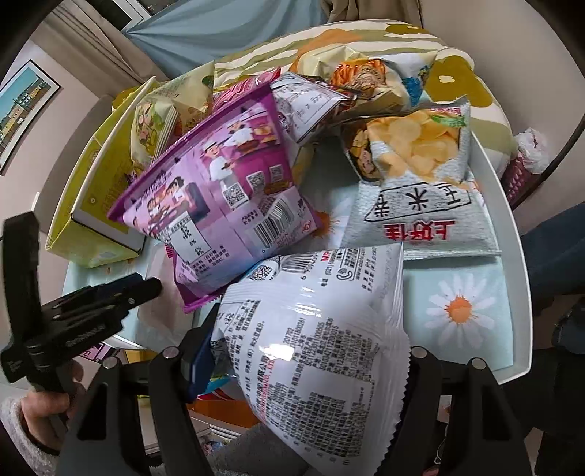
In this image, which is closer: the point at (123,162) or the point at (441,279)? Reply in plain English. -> Of the point at (441,279) and the point at (123,162), the one nearer the lens is the point at (441,279).
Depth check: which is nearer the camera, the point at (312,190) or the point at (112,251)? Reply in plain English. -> Of the point at (312,190) and the point at (112,251), the shallower in depth is the point at (312,190).
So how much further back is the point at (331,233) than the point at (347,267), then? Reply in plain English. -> From the viewpoint, the point at (331,233) is farther than the point at (347,267) by approximately 0.057 m.
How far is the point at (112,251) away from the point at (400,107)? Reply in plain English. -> Going straight from the point at (112,251) to the point at (400,107) covers 0.349 m.
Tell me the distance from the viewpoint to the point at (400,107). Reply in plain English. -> The z-distance from the camera to the point at (400,107) is 0.113 m.
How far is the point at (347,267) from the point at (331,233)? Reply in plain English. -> distance from the point at (347,267) to the point at (331,233) is roughly 0.060 m
